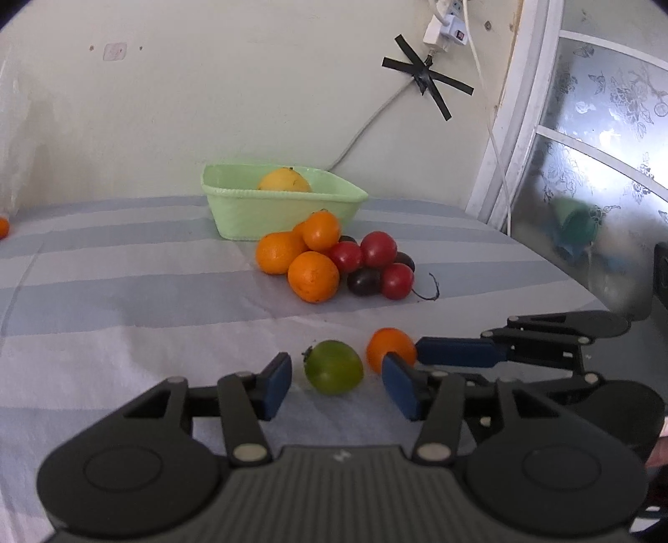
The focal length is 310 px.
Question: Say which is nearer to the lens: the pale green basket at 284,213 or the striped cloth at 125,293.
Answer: the striped cloth

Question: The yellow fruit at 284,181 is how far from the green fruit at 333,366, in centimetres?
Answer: about 22.6cm

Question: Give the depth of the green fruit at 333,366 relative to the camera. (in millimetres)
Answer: about 144mm

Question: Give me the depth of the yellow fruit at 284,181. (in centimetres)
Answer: about 30.6cm

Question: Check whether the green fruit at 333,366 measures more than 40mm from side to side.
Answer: nope

